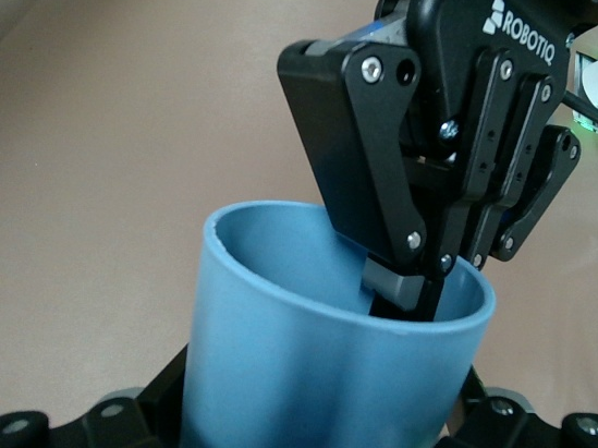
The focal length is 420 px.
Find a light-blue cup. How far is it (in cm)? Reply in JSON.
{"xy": [291, 365], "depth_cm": 9.4}
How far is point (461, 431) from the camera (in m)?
0.10
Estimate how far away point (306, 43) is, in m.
0.12
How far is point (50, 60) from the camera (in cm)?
55.2
